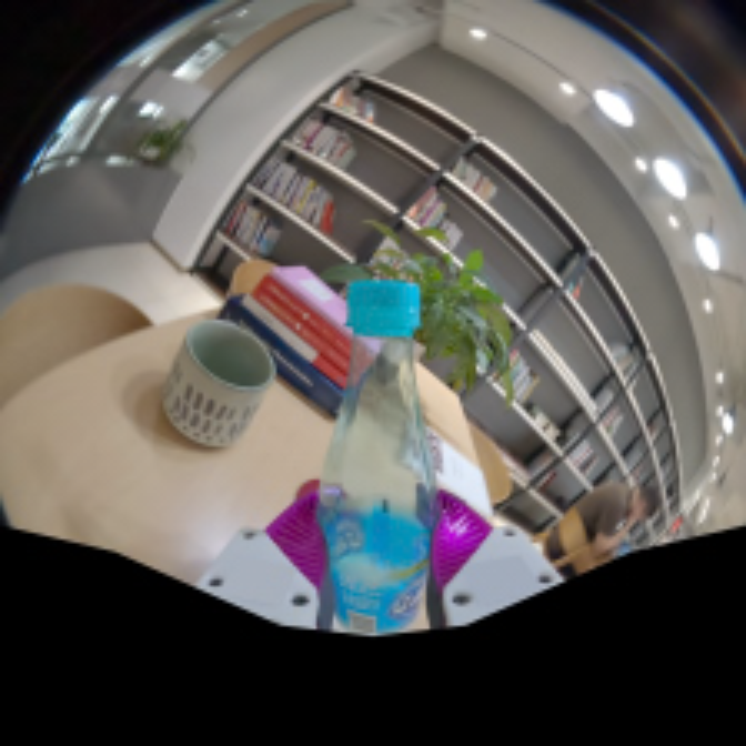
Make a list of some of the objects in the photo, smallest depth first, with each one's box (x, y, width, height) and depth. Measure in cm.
ceramic cup: [163, 320, 113, 126], 29.5 cm
red book: [253, 276, 97, 104], 40.4 cm
red book: [256, 273, 97, 97], 40.9 cm
dark blue book: [220, 296, 123, 120], 42.4 cm
wooden chair: [230, 260, 46, 36], 74.5 cm
wooden chair: [470, 423, 43, 83], 88.0 cm
wooden chair: [533, 506, 80, 70], 111.1 cm
bookshelf: [240, 73, 443, 460], 190.6 cm

